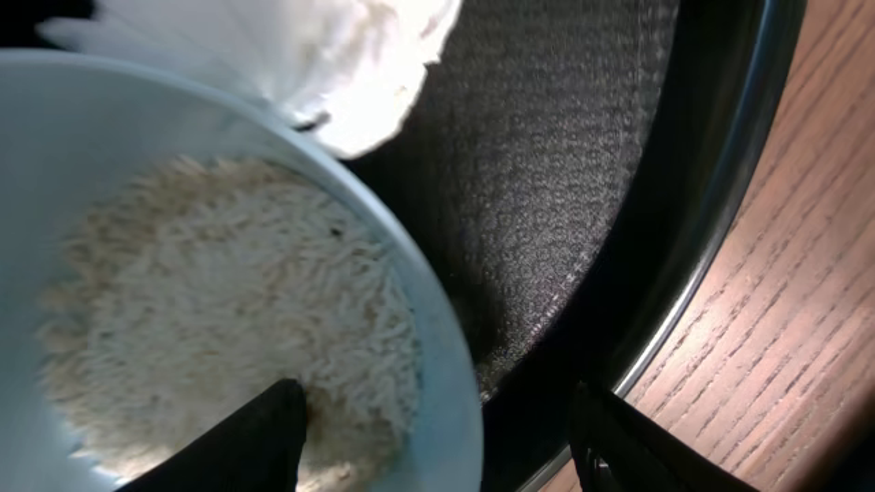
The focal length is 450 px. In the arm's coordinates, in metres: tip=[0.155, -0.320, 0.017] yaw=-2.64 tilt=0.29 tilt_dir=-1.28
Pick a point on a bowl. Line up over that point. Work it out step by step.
Bowl: at (101, 115)
Where the gripper would land: (436, 403)
Gap right in the picture ≈ -0.060 m
Gap up in the picture ≈ 0.058 m
Picture right, in the arm's axes = (cos(yaw), sin(yaw)) = (cos(-2.64), sin(-2.64)) = (-0.877, -0.481)
Picture up, in the arm's axes = (-sin(yaw), cos(yaw)) = (0.481, -0.877)
Move = gap right × picture right + gap up × picture up = -0.060 × (-0.877, -0.481) + 0.058 × (0.481, -0.877) = (0.081, -0.022) m
Goal = tip + move = (0.155, -0.320) + (0.081, -0.022) = (0.236, -0.342) m
Distance to move = √(0.081² + (-0.022)²) = 0.084 m
Lined up already (within 0.02 m)? 0.084 ≥ 0.02, so no
